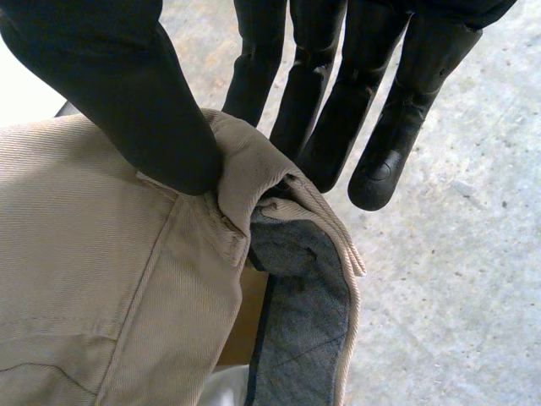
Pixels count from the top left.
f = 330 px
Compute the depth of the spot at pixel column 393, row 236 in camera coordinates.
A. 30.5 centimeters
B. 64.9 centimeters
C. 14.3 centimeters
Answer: B
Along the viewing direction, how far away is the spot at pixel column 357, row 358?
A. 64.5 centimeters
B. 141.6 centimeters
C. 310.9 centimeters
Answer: A
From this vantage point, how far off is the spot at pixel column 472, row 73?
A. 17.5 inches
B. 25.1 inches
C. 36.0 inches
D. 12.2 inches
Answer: B
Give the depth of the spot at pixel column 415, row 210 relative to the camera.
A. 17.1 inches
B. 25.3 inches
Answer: B
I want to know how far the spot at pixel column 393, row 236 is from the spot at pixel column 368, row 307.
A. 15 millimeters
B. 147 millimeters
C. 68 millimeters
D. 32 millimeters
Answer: B
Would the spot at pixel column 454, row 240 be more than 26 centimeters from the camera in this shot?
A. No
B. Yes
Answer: B
